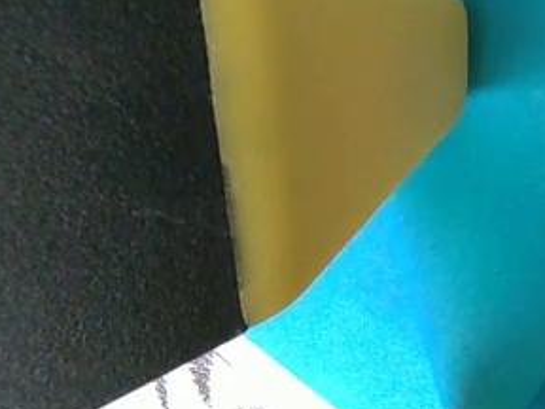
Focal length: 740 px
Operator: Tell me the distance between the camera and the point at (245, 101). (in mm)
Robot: 62
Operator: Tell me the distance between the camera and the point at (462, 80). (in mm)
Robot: 85
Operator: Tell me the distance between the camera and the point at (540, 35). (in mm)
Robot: 80
